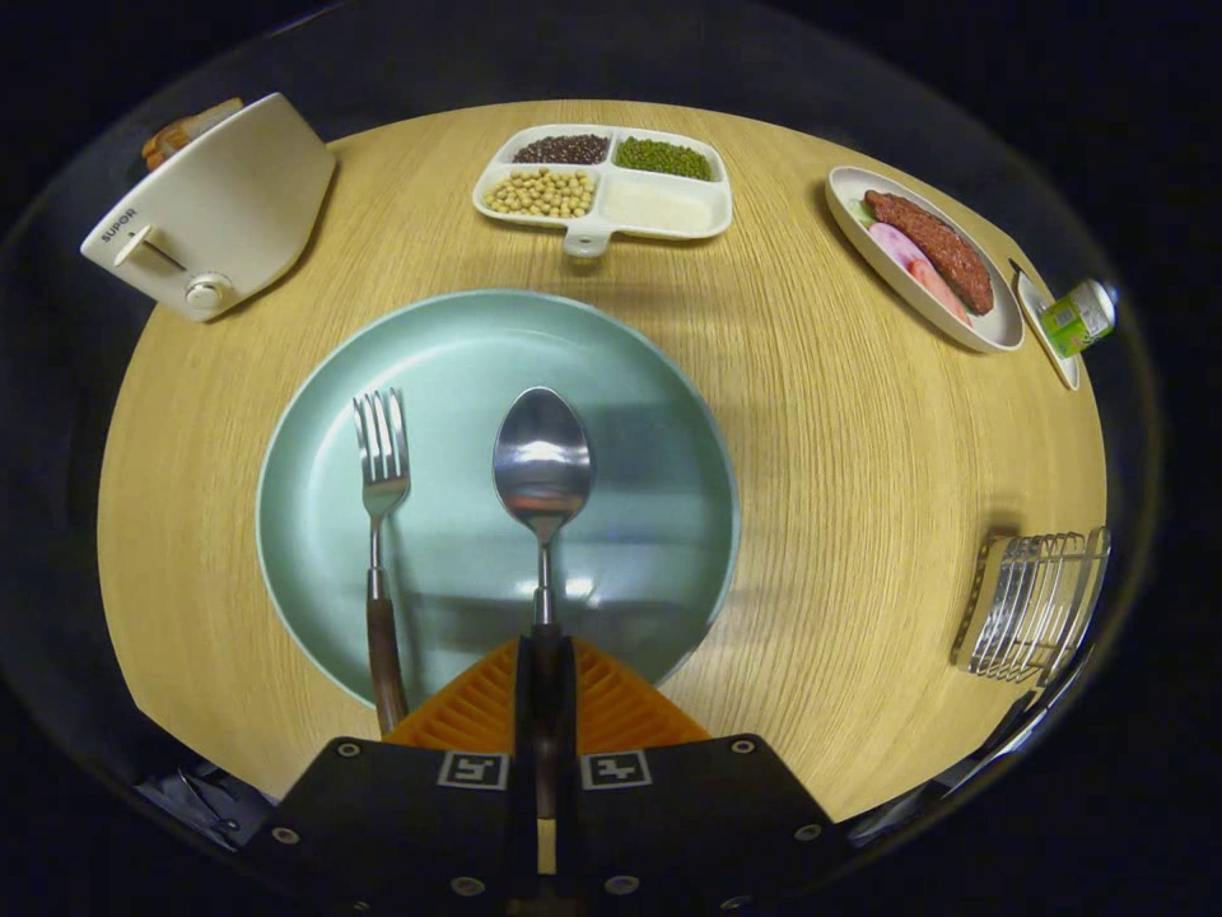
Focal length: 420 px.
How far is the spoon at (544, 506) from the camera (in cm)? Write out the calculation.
Actual size ≈ 3.1 cm
Edges: (509, 513), (586, 500)
Apparent size = √((586 − 509)² + (513 − 500)²) = 78 px
Distance = focal length × actual size / apparent size = 420 × 3.1 / 78 = 16.7 cm
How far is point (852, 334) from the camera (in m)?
0.18
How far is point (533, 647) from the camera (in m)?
0.14
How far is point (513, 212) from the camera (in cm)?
21.2
